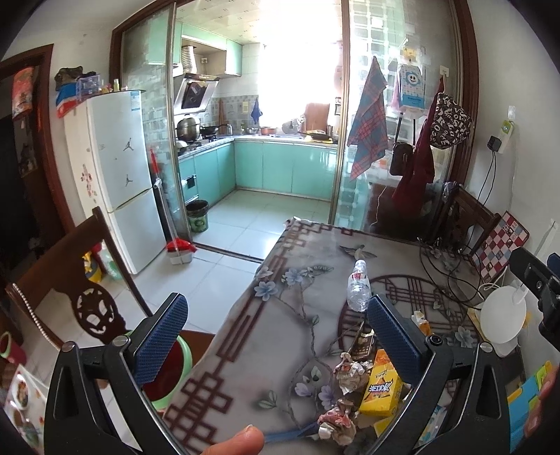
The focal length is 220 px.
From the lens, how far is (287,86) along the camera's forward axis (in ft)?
8.630

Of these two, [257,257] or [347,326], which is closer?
[347,326]

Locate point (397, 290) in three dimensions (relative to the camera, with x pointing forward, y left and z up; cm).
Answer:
(52.3, -34.5, -17.1)

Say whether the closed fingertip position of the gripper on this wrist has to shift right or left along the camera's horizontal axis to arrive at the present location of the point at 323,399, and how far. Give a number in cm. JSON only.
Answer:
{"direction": "right", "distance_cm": 8.7}

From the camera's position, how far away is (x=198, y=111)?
245.7cm

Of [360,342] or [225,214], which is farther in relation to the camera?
[225,214]

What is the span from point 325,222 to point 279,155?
3.474ft

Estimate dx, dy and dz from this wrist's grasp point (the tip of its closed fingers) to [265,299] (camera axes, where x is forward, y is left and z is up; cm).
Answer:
(37.9, 2.7, -13.6)

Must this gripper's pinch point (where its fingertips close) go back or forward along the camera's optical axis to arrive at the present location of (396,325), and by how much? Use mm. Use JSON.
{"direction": "back", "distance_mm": 49}

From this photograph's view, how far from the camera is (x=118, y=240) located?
4.366 ft

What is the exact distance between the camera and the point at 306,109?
2.680m

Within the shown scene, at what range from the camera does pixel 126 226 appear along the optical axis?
137.3cm

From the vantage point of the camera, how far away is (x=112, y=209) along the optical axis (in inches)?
47.72

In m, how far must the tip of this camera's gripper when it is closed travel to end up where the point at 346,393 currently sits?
0.299

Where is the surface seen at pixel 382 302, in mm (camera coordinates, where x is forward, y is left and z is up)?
(97, -55, -38)

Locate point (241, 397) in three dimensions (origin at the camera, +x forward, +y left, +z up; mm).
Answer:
(298, 62, -303)

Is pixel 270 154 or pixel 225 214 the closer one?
pixel 225 214

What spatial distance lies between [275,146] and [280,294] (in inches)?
95.02

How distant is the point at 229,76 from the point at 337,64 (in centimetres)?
159.0

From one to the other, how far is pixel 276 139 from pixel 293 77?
1085mm

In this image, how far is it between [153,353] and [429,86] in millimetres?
1380

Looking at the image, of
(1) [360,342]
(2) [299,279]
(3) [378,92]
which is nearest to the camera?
(1) [360,342]

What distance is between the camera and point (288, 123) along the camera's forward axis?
2784mm

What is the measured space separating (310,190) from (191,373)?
2.659 m

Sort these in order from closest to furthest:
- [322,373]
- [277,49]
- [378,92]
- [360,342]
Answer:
1. [322,373]
2. [360,342]
3. [378,92]
4. [277,49]

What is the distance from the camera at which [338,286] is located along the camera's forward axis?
0.548 m

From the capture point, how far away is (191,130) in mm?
2150
